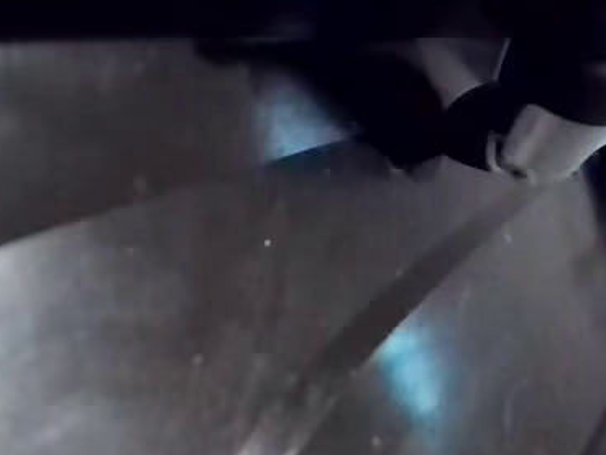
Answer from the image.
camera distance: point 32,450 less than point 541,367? Yep
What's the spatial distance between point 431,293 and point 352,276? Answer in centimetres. 3.0 centimetres
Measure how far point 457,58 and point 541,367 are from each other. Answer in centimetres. 9.7 centimetres
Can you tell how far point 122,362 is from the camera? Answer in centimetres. 6.4 centimetres
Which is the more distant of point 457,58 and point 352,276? Point 457,58
